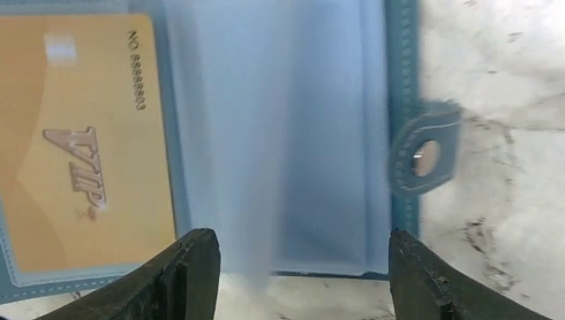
| lens-to-surface at x=344, y=196 distance | 16.7 cm |
| depth at the surface at x=6, y=131 | 16.1 cm |
| closer to camera (the surface at x=408, y=317 vs the surface at x=384, y=264) | the surface at x=408, y=317 |
| depth at the surface at x=402, y=126 | 15.3 cm |
| the surface at x=384, y=264 → the surface at x=344, y=196 length | 2.9 cm |
